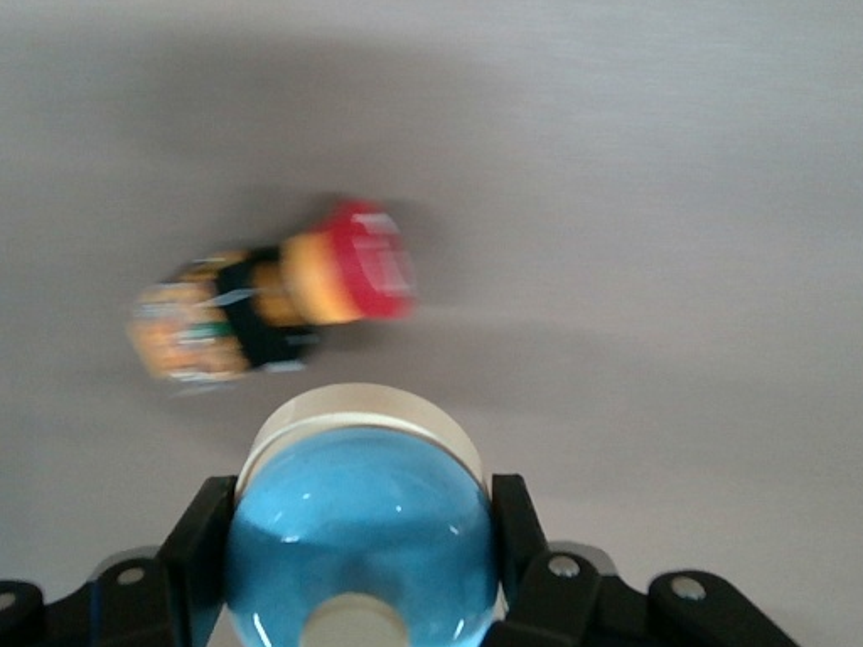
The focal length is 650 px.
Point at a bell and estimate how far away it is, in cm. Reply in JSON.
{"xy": [361, 543], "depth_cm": 11.7}
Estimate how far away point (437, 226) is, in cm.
21.2
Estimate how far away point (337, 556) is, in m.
0.117
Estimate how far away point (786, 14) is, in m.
0.190
